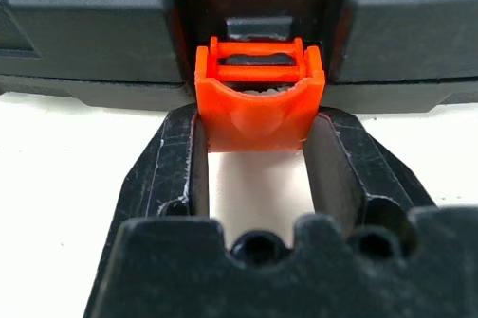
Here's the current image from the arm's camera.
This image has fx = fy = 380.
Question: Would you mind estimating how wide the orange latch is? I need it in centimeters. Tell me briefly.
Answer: Around 3.0 cm across.

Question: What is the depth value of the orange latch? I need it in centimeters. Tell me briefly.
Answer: 8.7 cm or so.

